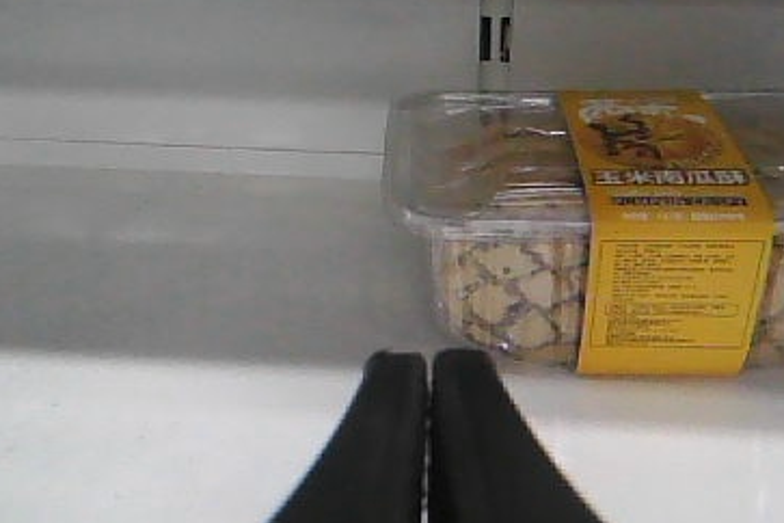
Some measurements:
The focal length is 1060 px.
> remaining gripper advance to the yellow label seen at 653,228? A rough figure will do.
29 cm
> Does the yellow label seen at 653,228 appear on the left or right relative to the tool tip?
right
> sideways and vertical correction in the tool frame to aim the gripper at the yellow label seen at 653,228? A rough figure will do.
right: 9 cm and down: 11 cm
